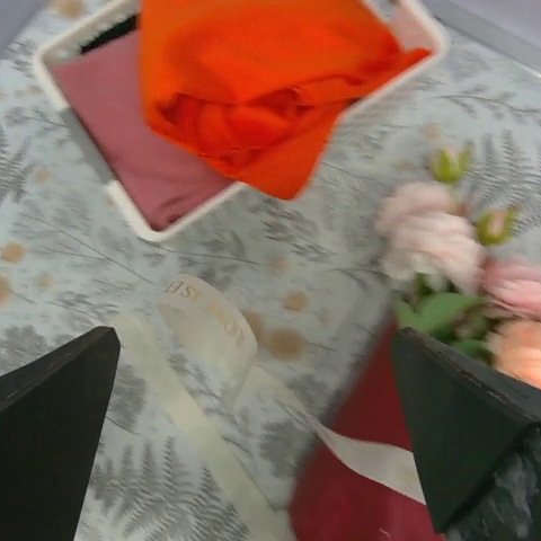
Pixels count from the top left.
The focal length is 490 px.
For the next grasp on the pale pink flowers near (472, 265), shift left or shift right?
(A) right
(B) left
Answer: A
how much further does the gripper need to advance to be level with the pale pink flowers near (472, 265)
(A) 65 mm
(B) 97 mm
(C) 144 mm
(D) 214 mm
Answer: C
